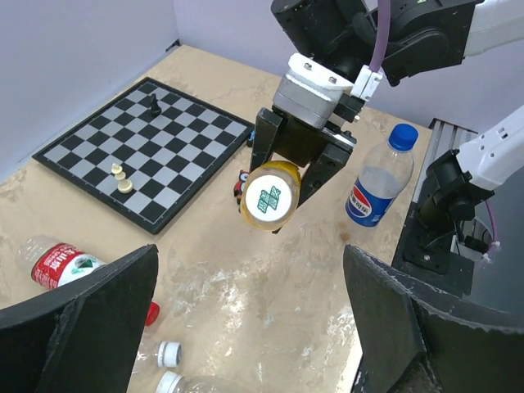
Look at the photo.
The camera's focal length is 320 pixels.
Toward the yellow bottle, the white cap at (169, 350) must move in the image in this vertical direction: up.
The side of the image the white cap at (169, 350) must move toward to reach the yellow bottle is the right.
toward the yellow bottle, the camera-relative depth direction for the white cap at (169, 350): closer
